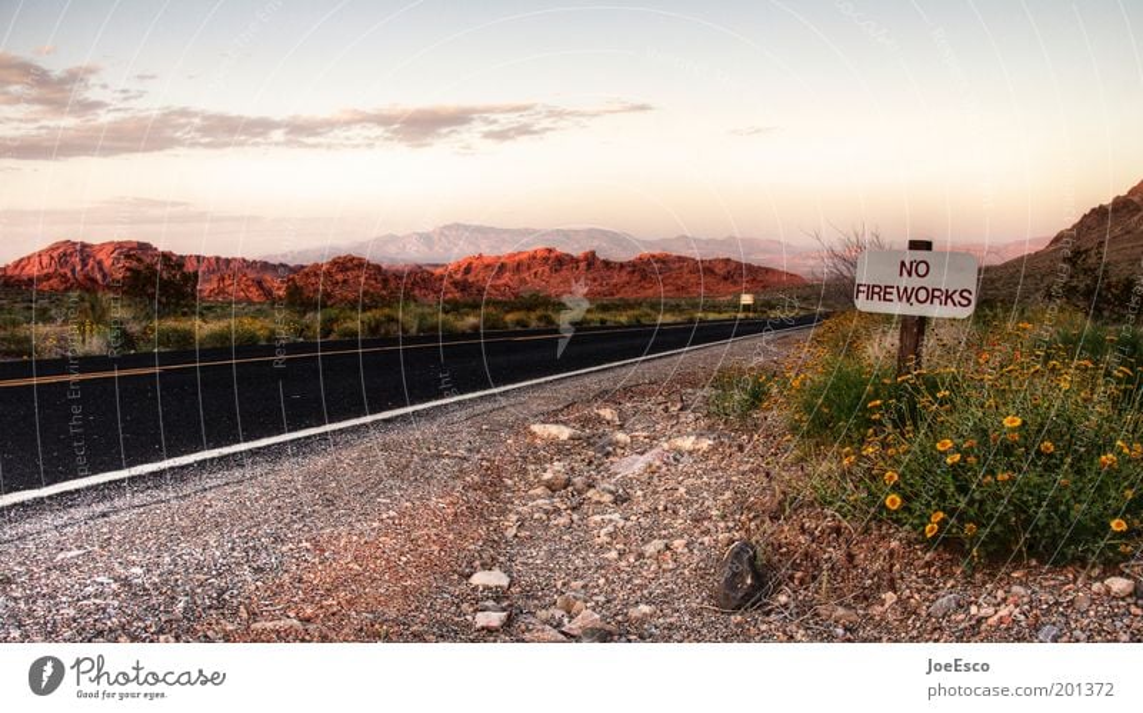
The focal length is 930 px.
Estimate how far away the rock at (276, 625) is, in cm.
340.0
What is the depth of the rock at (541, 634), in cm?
359.4
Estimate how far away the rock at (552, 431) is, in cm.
625.4
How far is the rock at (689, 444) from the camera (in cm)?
568.0
